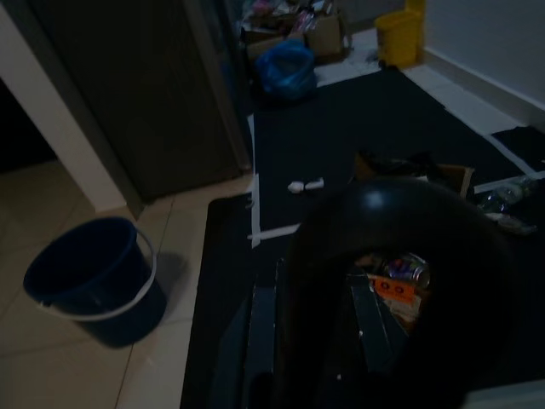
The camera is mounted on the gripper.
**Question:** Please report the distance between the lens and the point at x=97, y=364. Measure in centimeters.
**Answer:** 94 centimeters

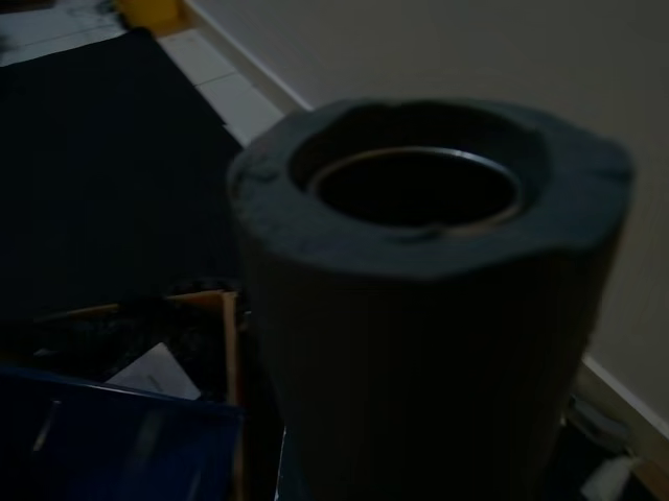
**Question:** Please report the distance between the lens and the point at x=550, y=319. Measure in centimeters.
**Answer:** 9 centimeters

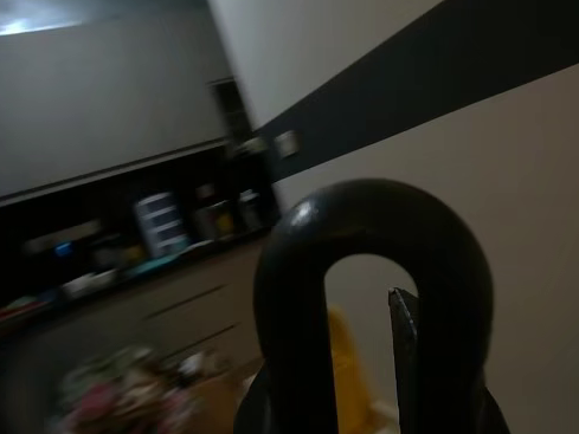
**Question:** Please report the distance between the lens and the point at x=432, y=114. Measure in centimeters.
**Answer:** 102 centimeters

